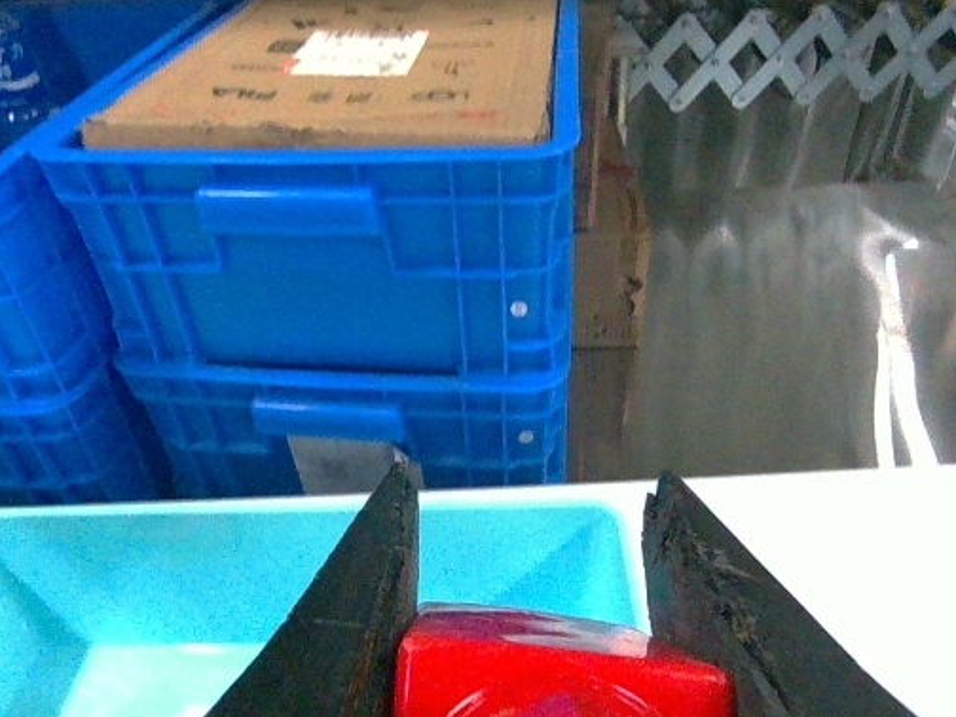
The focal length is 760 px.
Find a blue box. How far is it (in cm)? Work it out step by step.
Position in the image: (422, 258)
Opposite edges: (97, 265), (572, 174)
Size in the image = sqrt((572 - 97)^2 + (265 - 174)^2) = 484 px
Actual size: about 30.1 cm
Distance from the camera = focal length * actual size / size in the image = 760 * 30.1 / 484 = 47.3 cm
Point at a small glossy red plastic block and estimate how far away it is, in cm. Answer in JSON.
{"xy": [497, 681], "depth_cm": 7.1}
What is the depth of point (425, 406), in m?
0.511
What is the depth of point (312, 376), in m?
0.508
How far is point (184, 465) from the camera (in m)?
0.578
